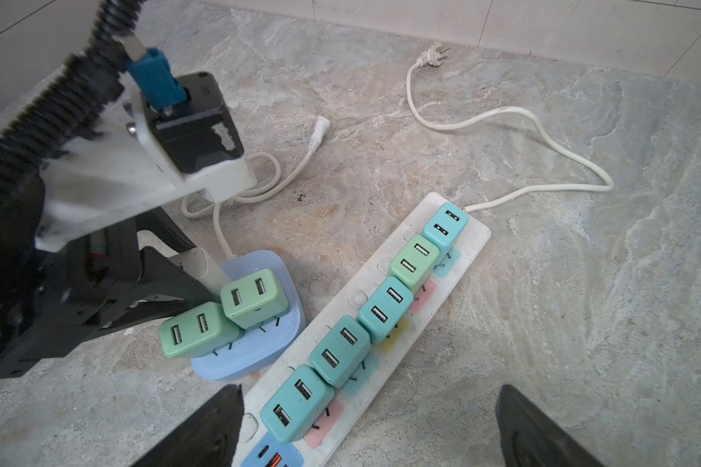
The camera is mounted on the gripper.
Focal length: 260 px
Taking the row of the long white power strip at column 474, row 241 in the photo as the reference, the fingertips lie below it.
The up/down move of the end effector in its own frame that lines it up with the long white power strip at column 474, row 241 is 0.028 meters down.
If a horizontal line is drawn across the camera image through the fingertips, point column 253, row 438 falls below it.
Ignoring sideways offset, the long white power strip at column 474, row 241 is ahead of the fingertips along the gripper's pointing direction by 0.182 meters.
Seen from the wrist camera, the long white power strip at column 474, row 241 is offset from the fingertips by 0.110 meters right.
